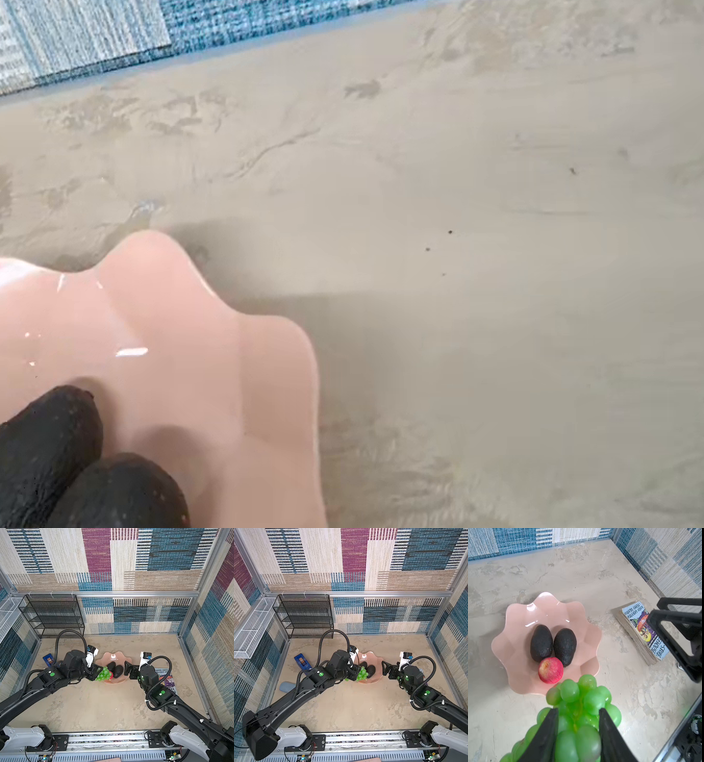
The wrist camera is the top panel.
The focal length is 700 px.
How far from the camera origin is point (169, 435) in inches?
13.79

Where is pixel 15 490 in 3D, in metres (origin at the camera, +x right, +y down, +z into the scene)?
(-0.147, 0.097, 0.294)

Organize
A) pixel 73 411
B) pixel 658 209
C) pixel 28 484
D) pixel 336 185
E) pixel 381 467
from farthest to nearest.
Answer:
pixel 336 185 → pixel 658 209 → pixel 381 467 → pixel 73 411 → pixel 28 484

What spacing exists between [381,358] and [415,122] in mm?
161

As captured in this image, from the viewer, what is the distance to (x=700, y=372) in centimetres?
36.7

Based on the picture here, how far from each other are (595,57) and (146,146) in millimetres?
284

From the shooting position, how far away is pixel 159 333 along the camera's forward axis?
360 millimetres

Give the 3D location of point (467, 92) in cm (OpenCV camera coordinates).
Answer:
(6.5, -10.2, 48.6)

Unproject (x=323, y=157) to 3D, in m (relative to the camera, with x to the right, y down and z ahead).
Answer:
(-0.021, -0.064, 0.468)

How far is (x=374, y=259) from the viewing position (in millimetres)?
417

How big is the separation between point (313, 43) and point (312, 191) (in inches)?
5.22

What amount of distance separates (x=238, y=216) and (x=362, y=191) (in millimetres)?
76

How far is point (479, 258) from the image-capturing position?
16.20 inches

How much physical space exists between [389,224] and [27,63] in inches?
14.17

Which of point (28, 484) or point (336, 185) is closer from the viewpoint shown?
point (28, 484)

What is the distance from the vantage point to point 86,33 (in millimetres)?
556

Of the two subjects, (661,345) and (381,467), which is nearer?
(381,467)

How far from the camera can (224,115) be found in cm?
50.3

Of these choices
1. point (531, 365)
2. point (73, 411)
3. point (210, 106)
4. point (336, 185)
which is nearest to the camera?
point (73, 411)

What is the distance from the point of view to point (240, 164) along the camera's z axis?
473mm

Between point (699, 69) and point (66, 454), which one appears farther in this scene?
point (699, 69)

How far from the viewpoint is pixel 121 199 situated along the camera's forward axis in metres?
0.469

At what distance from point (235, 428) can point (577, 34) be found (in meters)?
0.323
